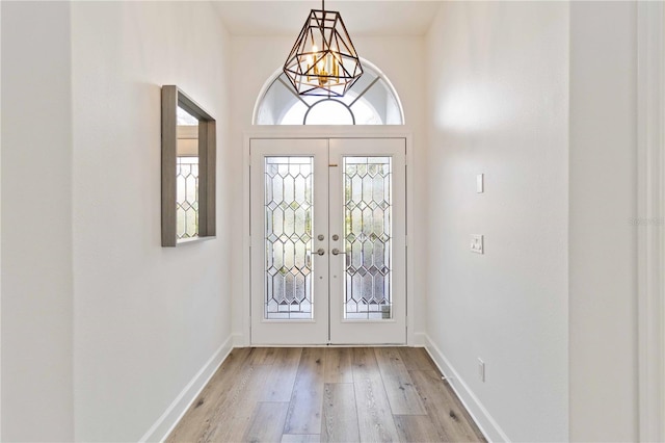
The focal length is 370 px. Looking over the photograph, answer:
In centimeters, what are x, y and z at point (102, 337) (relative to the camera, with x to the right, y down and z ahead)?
(-95, 48, 151)

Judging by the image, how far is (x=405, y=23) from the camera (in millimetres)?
3258

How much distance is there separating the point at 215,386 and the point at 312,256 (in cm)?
137

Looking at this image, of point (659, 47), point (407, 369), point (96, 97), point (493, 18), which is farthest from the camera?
point (407, 369)

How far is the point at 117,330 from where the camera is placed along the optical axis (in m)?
1.62

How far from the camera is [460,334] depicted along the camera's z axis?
253 centimetres

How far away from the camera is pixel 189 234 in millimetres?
2443

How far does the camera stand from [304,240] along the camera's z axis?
3.51 m

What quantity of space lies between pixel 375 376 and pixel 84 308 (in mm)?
2100

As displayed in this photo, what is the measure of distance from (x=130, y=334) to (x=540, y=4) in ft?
7.61

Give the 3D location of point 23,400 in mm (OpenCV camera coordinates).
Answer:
(-1100, 638, 1302)

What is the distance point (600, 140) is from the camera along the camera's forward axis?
1258mm

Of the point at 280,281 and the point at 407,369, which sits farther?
the point at 280,281

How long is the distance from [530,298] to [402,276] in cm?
190

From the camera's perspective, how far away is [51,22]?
1301mm

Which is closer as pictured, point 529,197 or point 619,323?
point 619,323

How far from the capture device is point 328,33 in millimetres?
3373

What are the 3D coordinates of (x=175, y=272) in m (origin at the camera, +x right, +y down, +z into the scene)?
(-0.95, 0.31, 2.21)

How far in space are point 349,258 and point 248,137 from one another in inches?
59.1

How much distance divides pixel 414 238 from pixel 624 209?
2293 mm

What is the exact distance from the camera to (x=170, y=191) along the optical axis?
2062 millimetres

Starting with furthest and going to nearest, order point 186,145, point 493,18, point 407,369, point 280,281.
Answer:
point 280,281
point 407,369
point 186,145
point 493,18
